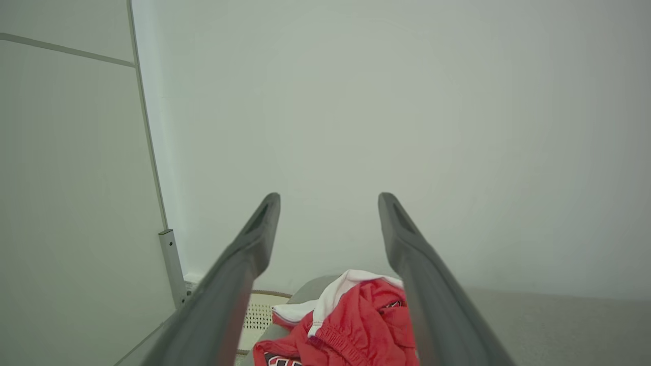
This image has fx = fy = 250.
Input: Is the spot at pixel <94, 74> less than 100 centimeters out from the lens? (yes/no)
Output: yes
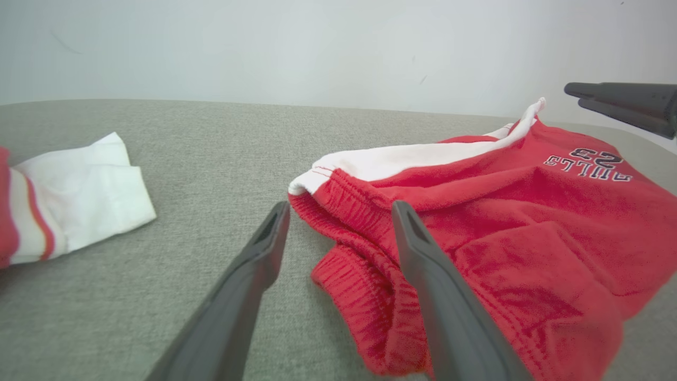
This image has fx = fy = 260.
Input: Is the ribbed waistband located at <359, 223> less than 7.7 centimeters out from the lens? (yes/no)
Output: no
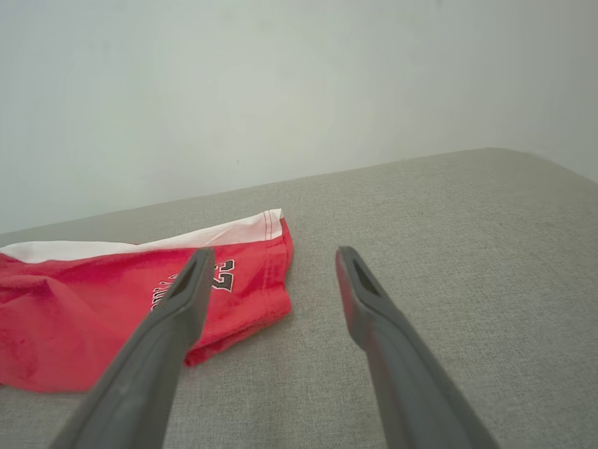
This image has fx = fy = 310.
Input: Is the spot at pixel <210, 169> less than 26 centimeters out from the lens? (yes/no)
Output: no
